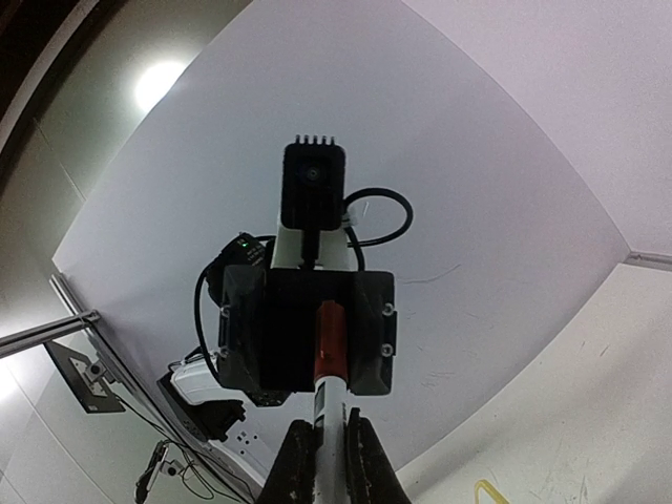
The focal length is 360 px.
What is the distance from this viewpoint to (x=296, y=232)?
21.7 cm

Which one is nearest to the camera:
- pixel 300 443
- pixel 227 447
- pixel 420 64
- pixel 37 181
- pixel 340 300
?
pixel 300 443

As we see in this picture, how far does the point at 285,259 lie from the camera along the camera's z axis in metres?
0.222

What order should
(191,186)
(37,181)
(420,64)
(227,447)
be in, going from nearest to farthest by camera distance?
(227,447)
(420,64)
(191,186)
(37,181)

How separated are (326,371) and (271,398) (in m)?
0.225

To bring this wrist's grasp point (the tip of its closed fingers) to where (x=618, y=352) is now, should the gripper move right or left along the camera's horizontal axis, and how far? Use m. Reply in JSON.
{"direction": "right", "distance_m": 0.454}

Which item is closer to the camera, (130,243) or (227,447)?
(227,447)

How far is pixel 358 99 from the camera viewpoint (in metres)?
0.658

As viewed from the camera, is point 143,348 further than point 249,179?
Yes

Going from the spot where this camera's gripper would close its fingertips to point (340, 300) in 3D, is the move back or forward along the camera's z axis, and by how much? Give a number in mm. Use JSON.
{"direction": "forward", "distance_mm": 98}

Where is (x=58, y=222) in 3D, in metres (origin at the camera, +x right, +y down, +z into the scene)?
(-1.068, -0.124, 1.152)

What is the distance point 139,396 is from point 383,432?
576mm

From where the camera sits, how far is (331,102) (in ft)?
2.177

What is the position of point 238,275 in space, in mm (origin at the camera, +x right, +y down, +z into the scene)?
(-40, 10, 160)

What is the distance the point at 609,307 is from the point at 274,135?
0.724m

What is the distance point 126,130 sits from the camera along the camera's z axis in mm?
1090

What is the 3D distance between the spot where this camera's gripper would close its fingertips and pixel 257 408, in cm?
71.8

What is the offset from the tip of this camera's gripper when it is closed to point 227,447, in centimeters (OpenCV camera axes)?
(-15.3, 23.9, 37.9)

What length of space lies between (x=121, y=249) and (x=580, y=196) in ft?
3.293

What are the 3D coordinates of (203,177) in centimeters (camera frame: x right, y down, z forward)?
(-25.6, -15.4, 69.9)

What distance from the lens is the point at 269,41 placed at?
0.666 meters

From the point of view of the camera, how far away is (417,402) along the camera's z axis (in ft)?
2.232

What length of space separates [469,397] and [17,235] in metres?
1.795

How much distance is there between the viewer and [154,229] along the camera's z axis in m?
0.720

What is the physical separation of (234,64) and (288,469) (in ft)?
2.553

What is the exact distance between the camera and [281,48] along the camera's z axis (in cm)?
66.5

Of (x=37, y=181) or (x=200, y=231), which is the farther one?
(x=37, y=181)
